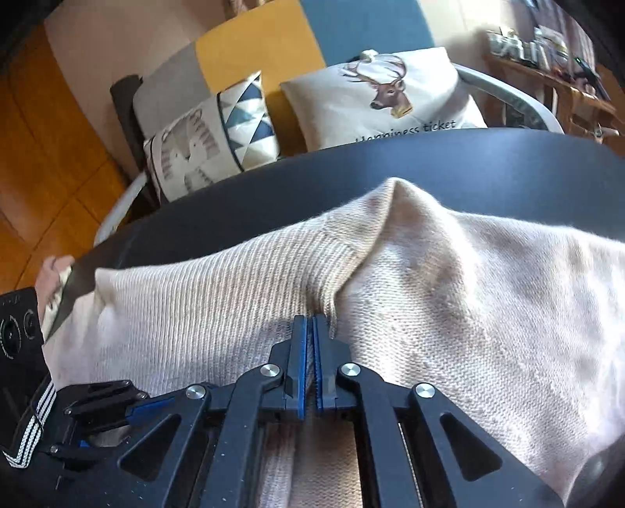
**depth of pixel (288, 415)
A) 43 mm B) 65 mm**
B

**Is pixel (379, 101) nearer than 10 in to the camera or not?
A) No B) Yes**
A

